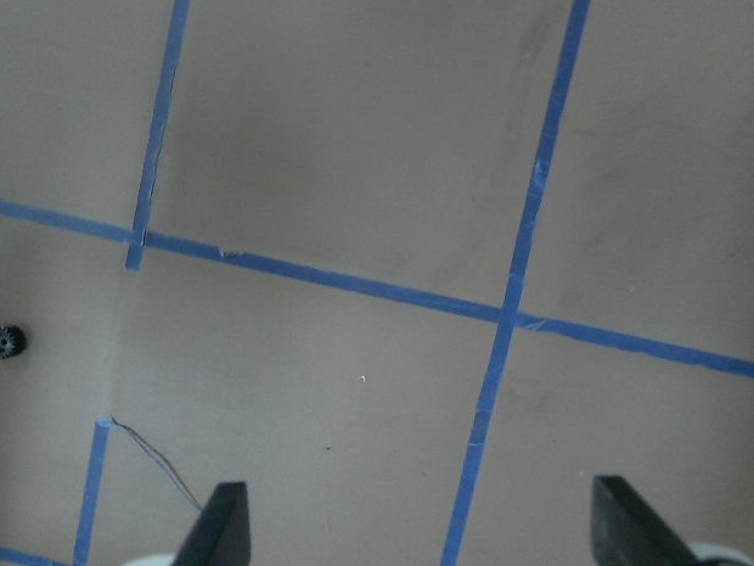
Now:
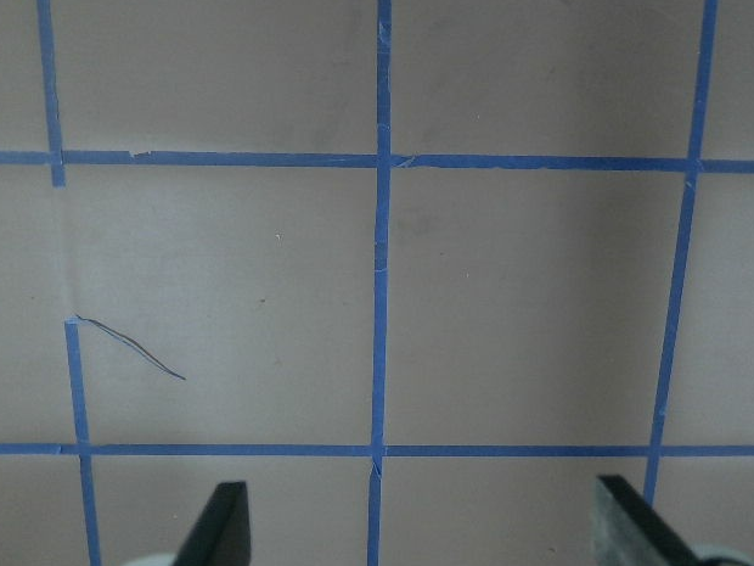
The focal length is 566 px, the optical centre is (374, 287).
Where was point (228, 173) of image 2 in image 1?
[323, 294]
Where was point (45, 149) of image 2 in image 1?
[128, 226]
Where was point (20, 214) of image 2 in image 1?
[80, 291]
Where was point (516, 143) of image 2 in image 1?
[672, 329]
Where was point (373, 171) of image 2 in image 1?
[493, 326]
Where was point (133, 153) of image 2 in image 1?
[223, 251]
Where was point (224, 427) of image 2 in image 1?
out of view
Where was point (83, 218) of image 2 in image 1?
[148, 310]
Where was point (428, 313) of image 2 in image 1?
[524, 508]
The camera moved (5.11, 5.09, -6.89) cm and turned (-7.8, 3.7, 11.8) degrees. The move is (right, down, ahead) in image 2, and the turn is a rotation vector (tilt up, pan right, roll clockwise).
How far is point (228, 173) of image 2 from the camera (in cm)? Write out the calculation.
In image 1: (323, 294)
Lens distortion: small
Corrected for the turn = (323, 294) rotated by (7.8, -3.7, -11.8) degrees = (280, 231)
Shift in y = 231 - 173 = 58 px
Pixels from centre = 231 - 287 = -56 px
Depth = (focal length × move down - pixels from centre × move ahead) / shift = (566 × 5.09 - (-56) × (-6.89)) / 58 = (2880.94 - 385.84) / 58 = 2495.1 / 58 = 43.0 cm
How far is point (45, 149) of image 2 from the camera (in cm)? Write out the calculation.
In image 1: (128, 226)
Lens distortion: small
Corrected for the turn = (128, 226) rotated by (7.8, -3.7, -11.8) degrees = (62, 202)
Shift in y = 202 - 149 = 53 px
Pixels from centre = 202 - 287 = -85 px
Depth = (focal length × move down - pixels from centre × move ahead) / shift = (566 × 5.09 - (-85) × (-6.89)) / 53 = (2880.94 - 585.65) / 53 = 2295.29 / 53 = 43.3 cm
